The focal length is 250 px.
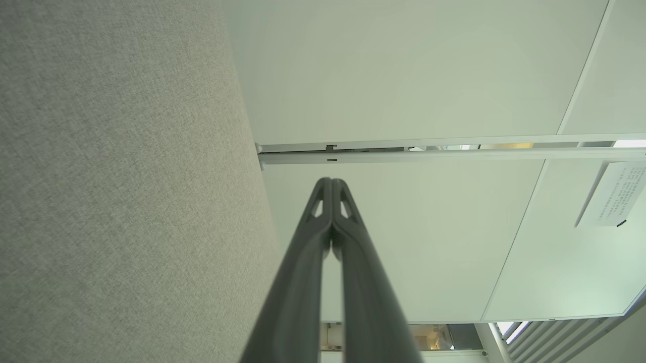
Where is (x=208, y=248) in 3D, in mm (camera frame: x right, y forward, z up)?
(-133, 282, -86)

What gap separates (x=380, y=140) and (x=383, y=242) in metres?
0.479

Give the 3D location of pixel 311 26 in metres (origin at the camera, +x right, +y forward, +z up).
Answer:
(-0.033, 0.670, 0.408)

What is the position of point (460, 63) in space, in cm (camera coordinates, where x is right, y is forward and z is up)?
(38.9, 69.2, 31.8)

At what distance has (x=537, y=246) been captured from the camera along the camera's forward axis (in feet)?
3.261

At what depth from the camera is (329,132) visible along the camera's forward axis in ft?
2.722

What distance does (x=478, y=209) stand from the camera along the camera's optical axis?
36.92 inches

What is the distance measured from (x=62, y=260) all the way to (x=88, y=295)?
0.100 ft

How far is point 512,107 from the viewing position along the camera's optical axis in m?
0.734

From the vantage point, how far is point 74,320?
0.461 feet

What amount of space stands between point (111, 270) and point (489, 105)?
920 millimetres

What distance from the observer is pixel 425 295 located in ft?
4.050

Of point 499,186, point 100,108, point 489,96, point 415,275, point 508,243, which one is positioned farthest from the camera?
point 415,275

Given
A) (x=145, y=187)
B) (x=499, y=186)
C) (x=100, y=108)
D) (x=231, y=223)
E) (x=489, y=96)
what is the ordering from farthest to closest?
(x=499, y=186) → (x=489, y=96) → (x=231, y=223) → (x=145, y=187) → (x=100, y=108)

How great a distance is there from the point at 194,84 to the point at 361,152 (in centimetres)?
66.6

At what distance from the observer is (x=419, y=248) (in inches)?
42.25

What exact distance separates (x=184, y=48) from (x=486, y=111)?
0.828m

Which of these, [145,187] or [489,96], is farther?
[489,96]

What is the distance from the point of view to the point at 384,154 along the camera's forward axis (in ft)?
2.820

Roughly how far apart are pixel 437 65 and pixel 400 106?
147 millimetres

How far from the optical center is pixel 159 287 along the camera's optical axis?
8.18 inches

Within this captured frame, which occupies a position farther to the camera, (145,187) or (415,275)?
(415,275)

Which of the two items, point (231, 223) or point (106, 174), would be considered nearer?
point (106, 174)
